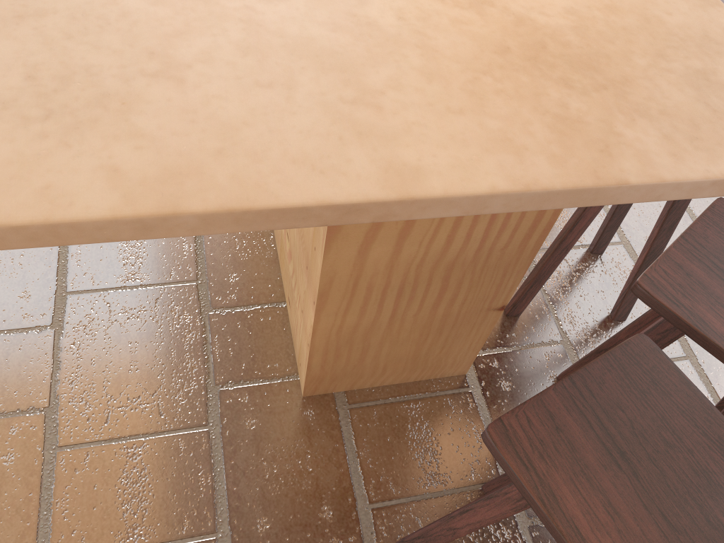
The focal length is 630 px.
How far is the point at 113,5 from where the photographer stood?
2.80 feet

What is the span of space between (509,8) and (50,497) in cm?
159

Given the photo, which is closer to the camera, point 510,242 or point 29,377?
point 510,242

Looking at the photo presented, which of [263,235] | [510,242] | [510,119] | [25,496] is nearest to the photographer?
[510,119]

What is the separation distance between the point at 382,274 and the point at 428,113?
685 mm

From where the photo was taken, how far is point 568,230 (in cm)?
188

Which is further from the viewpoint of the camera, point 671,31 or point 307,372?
point 307,372

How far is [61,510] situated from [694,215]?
2.55m

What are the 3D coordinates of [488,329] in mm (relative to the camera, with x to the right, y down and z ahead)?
(363, 166, 1804)

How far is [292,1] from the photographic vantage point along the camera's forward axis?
920 mm

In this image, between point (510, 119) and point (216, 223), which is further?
point (510, 119)

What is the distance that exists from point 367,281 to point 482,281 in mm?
310

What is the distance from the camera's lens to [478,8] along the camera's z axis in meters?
0.98

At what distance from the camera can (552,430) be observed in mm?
1011

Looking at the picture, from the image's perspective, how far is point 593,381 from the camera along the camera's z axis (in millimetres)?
1077

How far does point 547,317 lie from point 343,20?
157 centimetres

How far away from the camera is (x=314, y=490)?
175 centimetres

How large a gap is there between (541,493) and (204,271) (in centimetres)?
147

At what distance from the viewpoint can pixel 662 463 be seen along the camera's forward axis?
3.29 ft

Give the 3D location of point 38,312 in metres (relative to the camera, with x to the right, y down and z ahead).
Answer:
(-1.01, 0.13, 1.95)

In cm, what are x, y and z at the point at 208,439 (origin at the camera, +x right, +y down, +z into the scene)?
(-44, 48, 179)

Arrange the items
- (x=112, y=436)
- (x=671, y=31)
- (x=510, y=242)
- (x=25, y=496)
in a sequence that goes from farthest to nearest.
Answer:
(x=112, y=436) → (x=25, y=496) → (x=510, y=242) → (x=671, y=31)

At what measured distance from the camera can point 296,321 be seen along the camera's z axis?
6.18 feet
